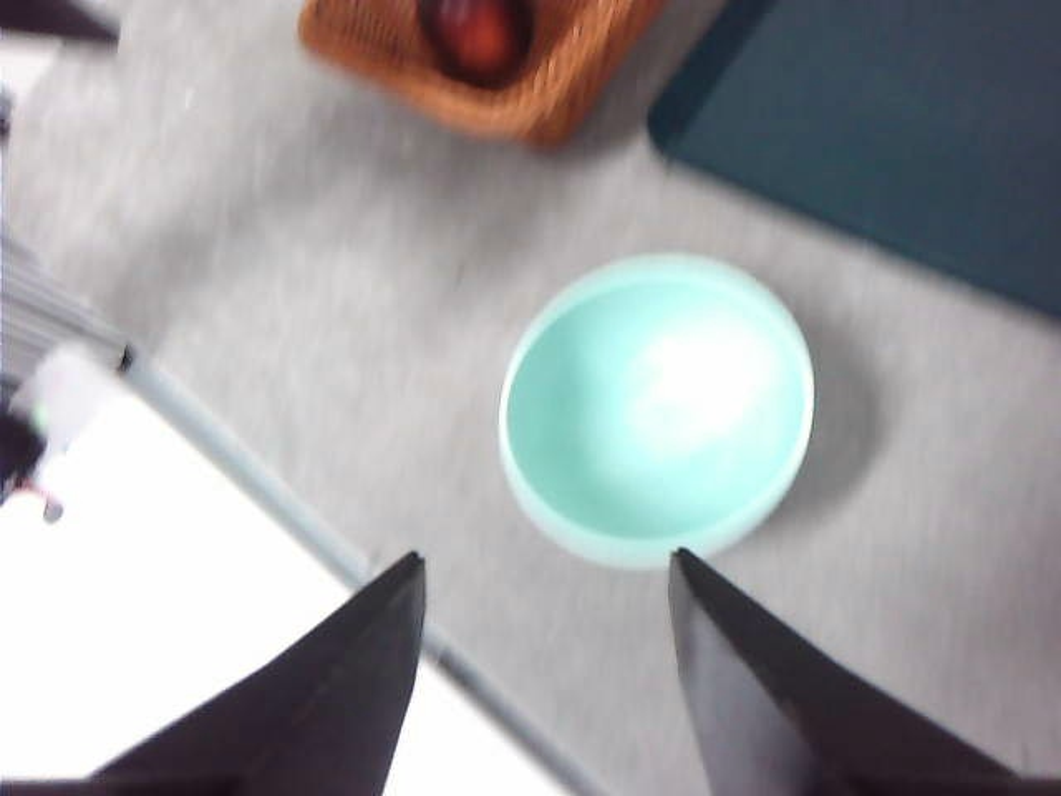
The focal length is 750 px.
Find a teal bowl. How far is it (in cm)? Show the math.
Position in the image: (658, 407)
Opposite edges: (645, 569), (666, 255)
Size in the image = √((666 − 645)² + (569 − 255)²) = 315 px
Real size ≈ 14.9 cm
Depth = focal length × real size / size in the image = 750 × 14.9 / 315 = 35.5 cm
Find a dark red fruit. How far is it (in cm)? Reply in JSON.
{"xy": [478, 30], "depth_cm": 39.1}
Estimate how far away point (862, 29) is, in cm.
36.0
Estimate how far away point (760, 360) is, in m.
0.303
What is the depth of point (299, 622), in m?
0.369
